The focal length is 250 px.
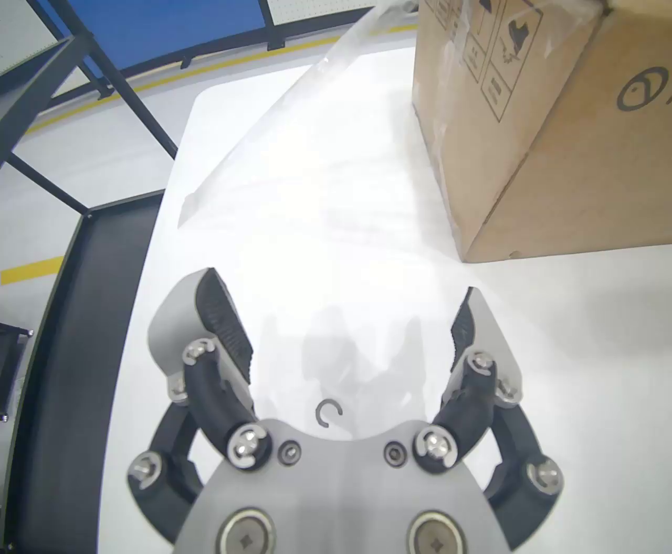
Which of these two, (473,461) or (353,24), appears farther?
(353,24)

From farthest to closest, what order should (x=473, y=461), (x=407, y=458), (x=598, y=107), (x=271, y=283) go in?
(x=271, y=283)
(x=473, y=461)
(x=598, y=107)
(x=407, y=458)

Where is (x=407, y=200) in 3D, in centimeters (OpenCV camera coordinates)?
(6.3, -7.4, 24.1)

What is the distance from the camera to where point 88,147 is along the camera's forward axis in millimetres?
1525

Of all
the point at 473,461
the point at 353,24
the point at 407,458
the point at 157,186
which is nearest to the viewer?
the point at 407,458

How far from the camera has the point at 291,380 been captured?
7.38 inches

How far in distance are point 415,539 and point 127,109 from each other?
8.424ft

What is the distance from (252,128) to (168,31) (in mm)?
2368

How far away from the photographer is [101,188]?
1.32 meters

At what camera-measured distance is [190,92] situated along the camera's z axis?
1672 millimetres

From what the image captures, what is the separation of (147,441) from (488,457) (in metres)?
0.24

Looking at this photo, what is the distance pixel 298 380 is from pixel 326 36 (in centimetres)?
246.8

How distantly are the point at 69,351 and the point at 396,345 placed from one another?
0.70 metres

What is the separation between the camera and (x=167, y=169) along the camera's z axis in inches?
51.90

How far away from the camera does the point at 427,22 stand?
20.3cm

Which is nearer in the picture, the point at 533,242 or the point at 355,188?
the point at 533,242

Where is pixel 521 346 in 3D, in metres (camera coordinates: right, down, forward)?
(0.129, 0.050, 0.177)

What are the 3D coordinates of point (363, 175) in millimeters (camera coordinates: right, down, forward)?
(22, -107, 262)

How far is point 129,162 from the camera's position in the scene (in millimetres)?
1388

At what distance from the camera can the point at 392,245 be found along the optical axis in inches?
8.75

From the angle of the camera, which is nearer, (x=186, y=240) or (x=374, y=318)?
(x=374, y=318)

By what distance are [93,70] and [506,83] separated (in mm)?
2964

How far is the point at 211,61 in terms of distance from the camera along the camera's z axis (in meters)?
1.83
